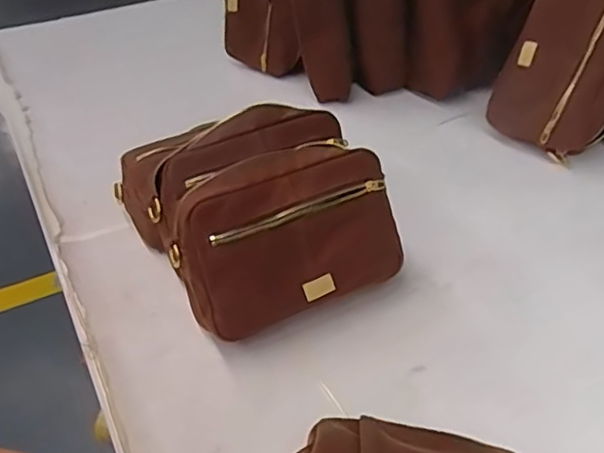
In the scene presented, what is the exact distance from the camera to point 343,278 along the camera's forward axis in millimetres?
490

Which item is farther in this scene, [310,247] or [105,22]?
[105,22]

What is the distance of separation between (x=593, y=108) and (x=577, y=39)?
0.080 meters

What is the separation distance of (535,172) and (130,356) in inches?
19.69

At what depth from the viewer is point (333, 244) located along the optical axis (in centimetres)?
48.2

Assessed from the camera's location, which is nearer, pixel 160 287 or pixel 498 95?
pixel 160 287

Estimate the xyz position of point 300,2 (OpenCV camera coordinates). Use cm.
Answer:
(-0.3, -29.6, 77.9)

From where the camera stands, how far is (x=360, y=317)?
0.522 metres

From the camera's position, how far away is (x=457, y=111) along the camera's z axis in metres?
0.828

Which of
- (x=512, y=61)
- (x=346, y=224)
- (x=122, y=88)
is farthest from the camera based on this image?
(x=122, y=88)

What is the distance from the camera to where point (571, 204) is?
0.643 m

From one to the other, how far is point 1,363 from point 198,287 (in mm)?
1417

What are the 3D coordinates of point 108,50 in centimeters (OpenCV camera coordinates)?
(-44.0, -39.9, 131.7)

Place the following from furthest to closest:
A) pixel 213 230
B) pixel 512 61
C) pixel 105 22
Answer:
pixel 105 22, pixel 512 61, pixel 213 230

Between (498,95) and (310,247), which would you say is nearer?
(310,247)

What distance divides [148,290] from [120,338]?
6.0 cm

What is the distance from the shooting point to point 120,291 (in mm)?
552

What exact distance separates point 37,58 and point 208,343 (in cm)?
103.3

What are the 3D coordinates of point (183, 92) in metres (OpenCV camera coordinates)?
(-0.303, -0.341, 1.489)

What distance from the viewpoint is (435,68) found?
837 millimetres

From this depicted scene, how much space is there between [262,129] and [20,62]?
969mm

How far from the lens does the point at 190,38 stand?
1.368 m

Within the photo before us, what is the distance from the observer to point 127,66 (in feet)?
4.549
